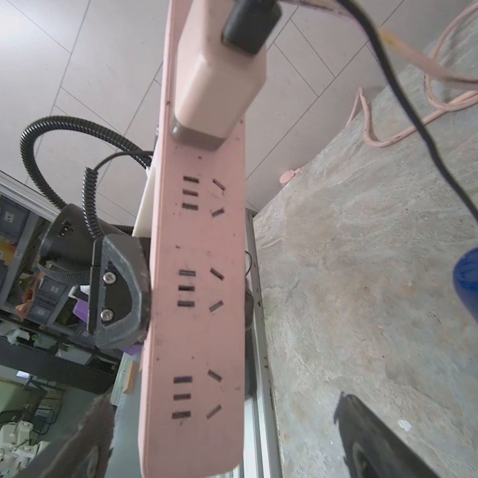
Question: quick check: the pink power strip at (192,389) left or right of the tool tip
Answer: left

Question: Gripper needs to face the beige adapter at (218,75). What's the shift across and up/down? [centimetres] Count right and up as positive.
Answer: -0.3, 9.8

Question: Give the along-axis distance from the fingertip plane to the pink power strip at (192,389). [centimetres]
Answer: 1.3

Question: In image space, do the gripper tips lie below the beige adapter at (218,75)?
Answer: yes

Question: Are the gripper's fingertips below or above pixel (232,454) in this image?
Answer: above

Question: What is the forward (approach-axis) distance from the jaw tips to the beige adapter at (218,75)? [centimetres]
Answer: 4.8

